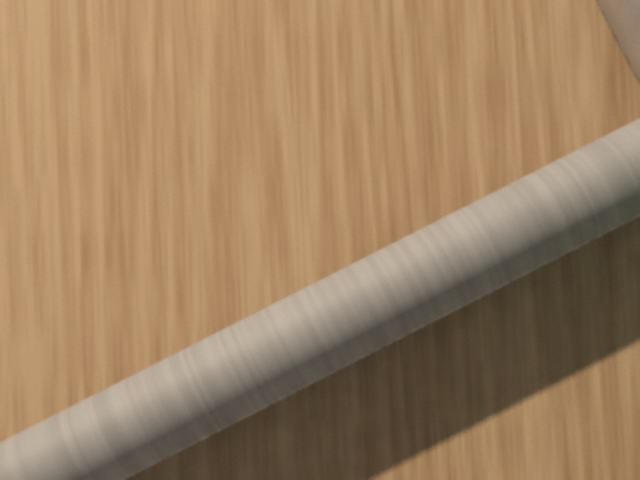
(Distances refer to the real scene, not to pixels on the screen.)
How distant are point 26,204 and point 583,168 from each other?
16.1 cm

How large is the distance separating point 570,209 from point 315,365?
0.269ft

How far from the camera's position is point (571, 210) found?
12.56 inches

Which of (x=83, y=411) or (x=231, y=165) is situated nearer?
(x=83, y=411)

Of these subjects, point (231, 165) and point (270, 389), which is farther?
point (231, 165)

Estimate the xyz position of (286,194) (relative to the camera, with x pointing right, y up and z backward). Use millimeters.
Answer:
(-10, 13, -344)

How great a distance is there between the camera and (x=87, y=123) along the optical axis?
34.5 centimetres

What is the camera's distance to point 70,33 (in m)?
0.347

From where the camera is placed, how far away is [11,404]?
0.339m

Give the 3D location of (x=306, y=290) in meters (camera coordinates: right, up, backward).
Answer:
(-0.004, -0.014, -0.325)

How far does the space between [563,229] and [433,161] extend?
4.7cm

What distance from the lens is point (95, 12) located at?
1.141 ft

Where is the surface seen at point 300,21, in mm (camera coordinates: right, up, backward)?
(-6, 65, -348)

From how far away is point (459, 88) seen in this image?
34.7 cm

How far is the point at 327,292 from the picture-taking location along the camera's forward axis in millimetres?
320

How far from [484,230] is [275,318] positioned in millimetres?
62

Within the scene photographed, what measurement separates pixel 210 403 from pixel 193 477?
0.113 feet

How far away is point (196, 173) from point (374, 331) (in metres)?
0.073

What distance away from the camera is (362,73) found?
0.347 meters

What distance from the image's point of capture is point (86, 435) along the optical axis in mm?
314
